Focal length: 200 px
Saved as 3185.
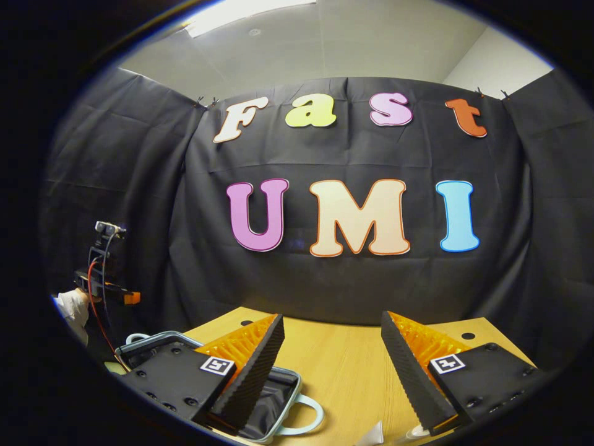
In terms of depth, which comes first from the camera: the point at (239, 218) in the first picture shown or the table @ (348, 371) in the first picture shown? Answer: The table @ (348, 371) in the first picture shown.
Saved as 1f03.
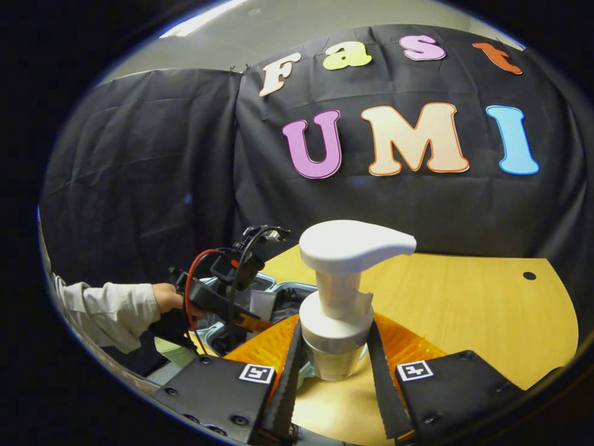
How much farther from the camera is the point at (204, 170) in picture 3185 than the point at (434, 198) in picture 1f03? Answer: 38.2cm.
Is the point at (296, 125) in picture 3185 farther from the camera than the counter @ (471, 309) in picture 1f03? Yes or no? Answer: Yes.
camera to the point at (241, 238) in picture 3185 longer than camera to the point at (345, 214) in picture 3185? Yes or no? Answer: Yes.
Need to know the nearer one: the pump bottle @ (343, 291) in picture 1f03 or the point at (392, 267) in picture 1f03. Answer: The pump bottle @ (343, 291) in picture 1f03.
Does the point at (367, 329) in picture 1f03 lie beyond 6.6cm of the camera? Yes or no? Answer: Yes.
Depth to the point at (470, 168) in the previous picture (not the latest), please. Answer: ~55.5cm.
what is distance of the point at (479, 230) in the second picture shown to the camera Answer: ~49.0cm.
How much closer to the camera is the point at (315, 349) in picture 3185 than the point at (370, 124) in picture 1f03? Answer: 9.7cm.
